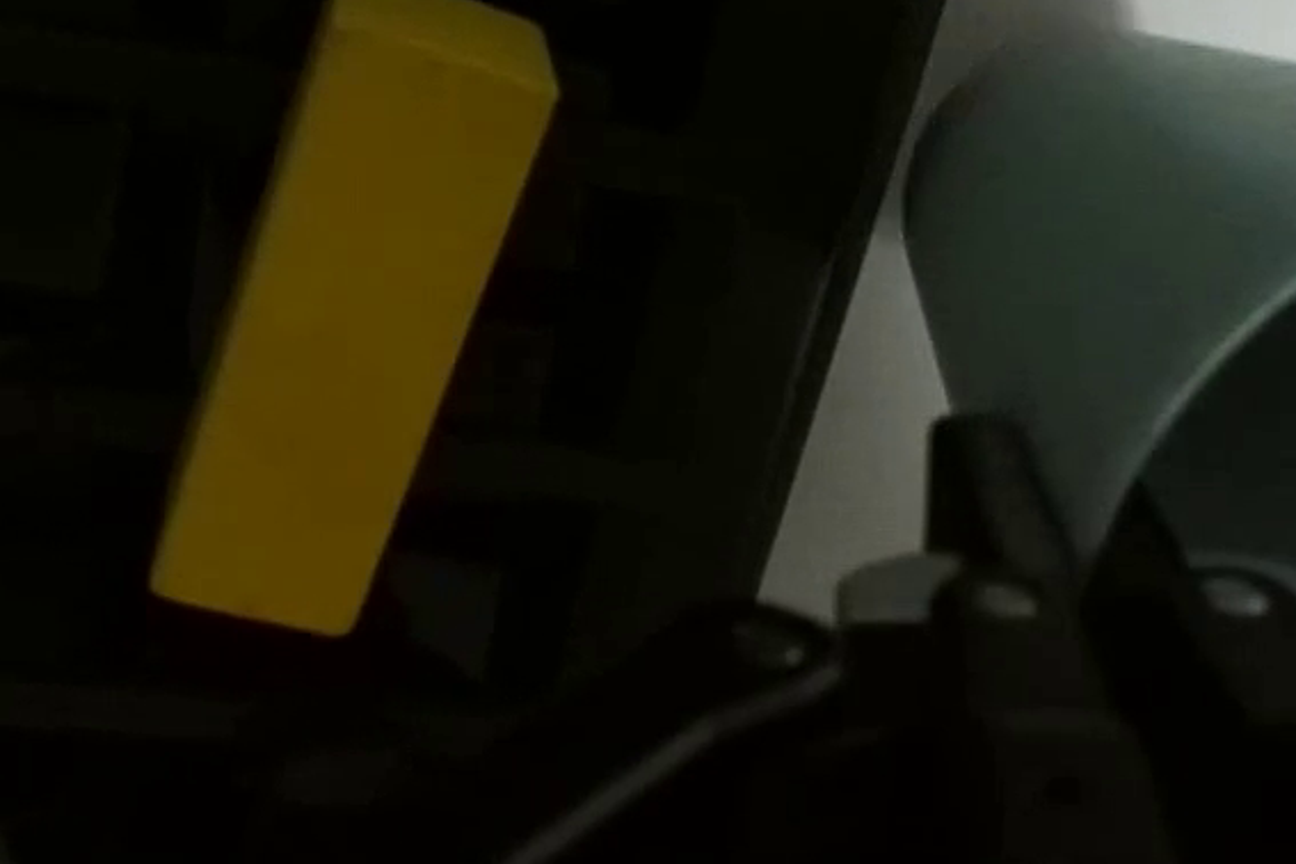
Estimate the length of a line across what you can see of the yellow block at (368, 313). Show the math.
Real size ≈ 2.7 cm
Endpoints: (241, 272), (463, 344)
Apparent size = sqrt((463 - 241)^2 + (344 - 272)^2) = 233 px
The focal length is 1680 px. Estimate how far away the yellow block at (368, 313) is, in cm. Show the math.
Distance from the camera = focal length * real size / apparent size = 1680 * 2.7 / 233 = 19.5 cm
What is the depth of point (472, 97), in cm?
18.8
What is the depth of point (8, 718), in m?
0.255
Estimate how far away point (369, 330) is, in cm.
19.9
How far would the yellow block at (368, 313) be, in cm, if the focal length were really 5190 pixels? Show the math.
Distance from the camera = focal length * real size / apparent size = 5190 * 2.7 / 233 = 60.1 cm
